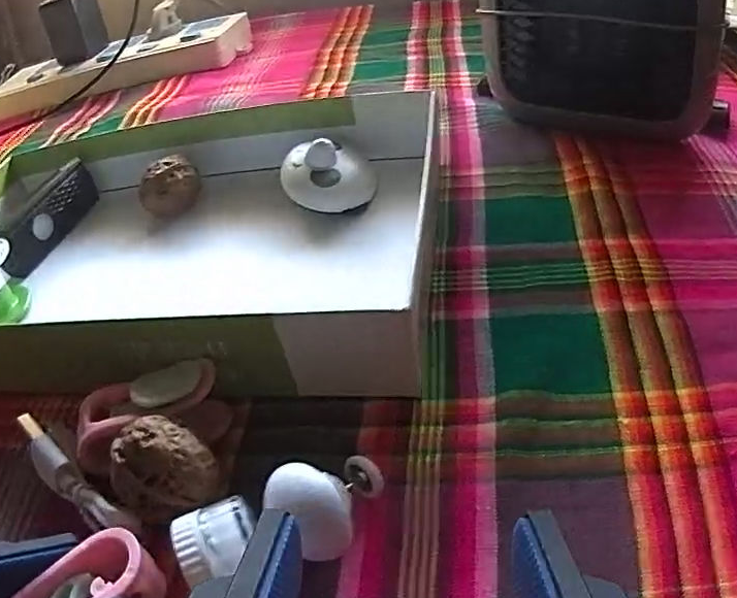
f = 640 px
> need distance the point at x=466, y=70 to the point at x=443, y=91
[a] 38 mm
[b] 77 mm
a
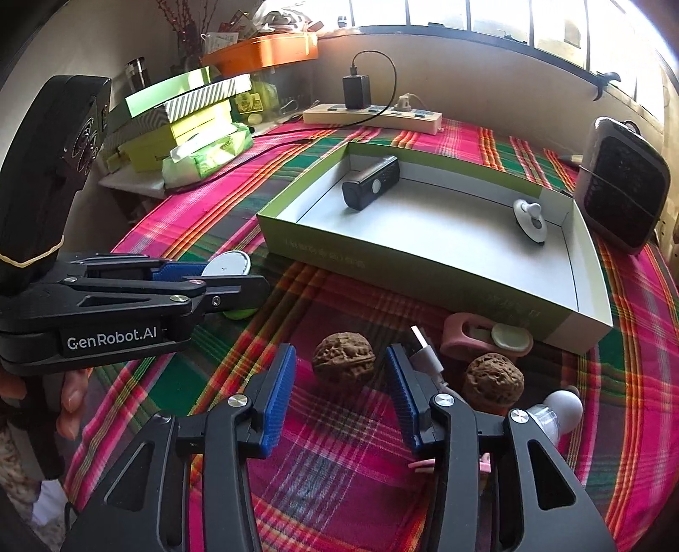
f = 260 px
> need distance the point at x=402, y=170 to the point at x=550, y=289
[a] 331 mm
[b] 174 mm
b
